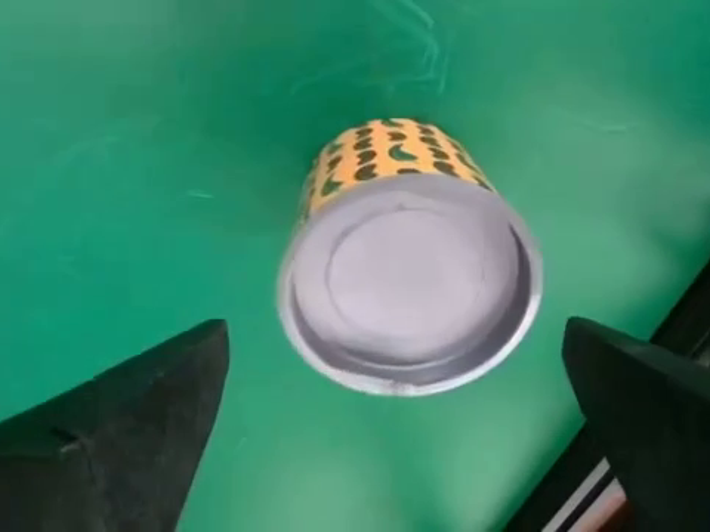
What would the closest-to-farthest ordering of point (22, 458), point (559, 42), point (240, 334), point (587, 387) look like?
point (22, 458), point (587, 387), point (559, 42), point (240, 334)

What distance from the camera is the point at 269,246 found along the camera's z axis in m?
0.188

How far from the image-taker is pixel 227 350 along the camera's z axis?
11.0cm

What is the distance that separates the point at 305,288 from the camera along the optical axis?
111 mm

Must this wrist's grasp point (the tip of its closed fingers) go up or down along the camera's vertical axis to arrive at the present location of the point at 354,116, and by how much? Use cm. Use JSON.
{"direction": "up", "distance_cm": 6.8}

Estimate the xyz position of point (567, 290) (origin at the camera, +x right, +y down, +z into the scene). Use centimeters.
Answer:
(8.6, 1.0, 19.2)

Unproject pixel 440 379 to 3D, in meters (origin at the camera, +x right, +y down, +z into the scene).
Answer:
(0.021, 0.027, 0.116)

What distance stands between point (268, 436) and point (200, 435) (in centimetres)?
16.8

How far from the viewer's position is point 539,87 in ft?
0.515

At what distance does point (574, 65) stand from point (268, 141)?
4.10 inches

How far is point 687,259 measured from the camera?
0.179 metres

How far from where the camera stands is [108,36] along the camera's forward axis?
0.153 m

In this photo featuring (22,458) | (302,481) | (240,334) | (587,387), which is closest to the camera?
(22,458)

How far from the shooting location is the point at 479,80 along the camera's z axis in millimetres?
158

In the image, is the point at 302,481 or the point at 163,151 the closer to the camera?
the point at 163,151

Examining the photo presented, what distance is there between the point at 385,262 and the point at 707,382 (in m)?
0.063

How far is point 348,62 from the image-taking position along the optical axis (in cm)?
15.4

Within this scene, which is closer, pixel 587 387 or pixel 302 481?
pixel 587 387

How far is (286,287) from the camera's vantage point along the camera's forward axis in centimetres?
10.7

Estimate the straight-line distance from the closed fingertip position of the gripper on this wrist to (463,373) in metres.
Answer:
0.016

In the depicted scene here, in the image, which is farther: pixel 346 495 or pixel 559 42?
pixel 346 495

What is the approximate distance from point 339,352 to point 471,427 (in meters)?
0.143

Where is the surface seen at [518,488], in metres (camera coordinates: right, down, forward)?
(0.086, 0.117, 0.251)

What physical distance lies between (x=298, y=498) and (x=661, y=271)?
0.215 meters

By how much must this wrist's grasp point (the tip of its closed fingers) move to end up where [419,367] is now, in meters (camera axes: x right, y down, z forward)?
(0.004, 0.008, 0.011)

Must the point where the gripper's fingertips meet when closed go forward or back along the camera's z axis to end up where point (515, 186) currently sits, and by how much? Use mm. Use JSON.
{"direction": "forward", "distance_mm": 66}
